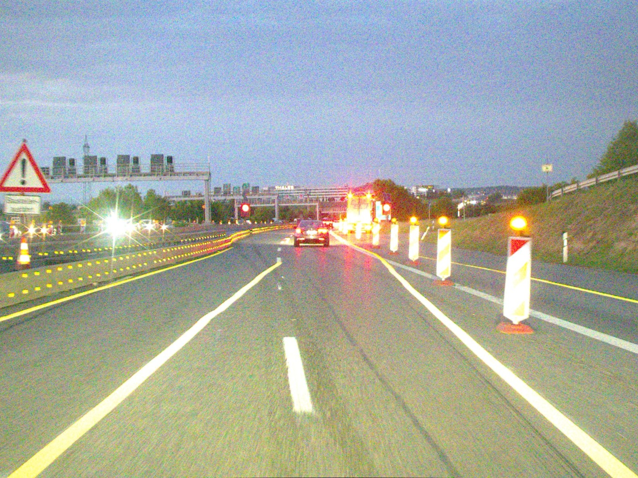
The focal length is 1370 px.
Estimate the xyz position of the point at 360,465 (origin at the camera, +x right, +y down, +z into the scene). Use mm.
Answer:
(254, 1367, 8320)

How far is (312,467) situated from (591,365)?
6.40m

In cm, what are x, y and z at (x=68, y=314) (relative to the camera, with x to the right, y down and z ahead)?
(-372, 111, 2034)

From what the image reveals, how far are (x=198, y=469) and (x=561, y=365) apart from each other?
659 cm

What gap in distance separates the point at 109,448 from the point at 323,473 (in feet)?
5.22

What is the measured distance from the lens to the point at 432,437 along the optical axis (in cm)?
934

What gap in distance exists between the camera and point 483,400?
37.0 ft

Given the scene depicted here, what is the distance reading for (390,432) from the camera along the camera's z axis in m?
9.48

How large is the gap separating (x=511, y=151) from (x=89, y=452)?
10.4 metres

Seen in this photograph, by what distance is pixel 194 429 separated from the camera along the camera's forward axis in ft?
31.7

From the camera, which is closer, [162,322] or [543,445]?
[543,445]

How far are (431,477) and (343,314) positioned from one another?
12.9m

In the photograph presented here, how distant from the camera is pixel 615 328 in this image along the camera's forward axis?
734 inches

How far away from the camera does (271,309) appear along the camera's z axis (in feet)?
71.7

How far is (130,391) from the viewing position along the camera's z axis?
11.7 metres

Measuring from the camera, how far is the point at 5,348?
15.2 meters

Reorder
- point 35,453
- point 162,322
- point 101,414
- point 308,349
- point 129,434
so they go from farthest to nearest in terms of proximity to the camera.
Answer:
point 162,322 > point 308,349 > point 101,414 > point 129,434 > point 35,453

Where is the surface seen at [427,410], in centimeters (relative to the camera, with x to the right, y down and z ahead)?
(84, 133, 1062)

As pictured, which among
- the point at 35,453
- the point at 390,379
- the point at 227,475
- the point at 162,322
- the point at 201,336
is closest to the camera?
the point at 227,475

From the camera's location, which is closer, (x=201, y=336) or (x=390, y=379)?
(x=390, y=379)

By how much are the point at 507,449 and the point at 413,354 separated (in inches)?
238

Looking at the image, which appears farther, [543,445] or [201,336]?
[201,336]

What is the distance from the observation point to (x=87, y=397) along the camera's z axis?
11.3 meters
